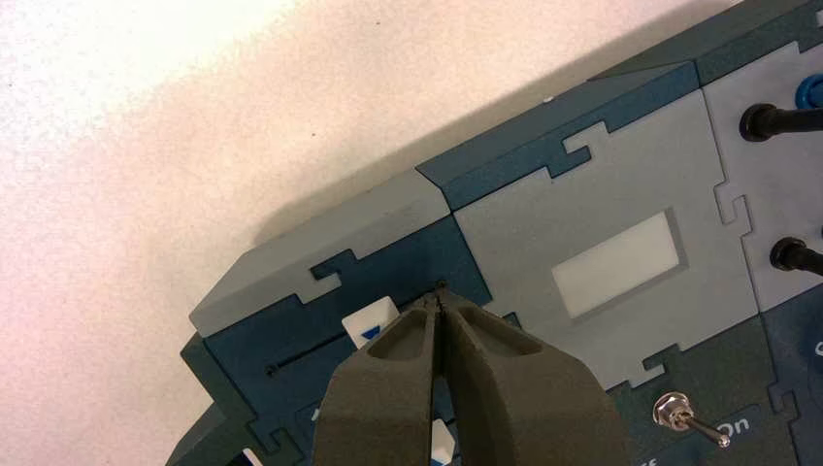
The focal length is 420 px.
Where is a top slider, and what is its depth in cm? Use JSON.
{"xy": [369, 323], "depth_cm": 14.6}
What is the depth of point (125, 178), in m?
0.211
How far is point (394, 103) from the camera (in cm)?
21.7
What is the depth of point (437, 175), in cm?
16.1
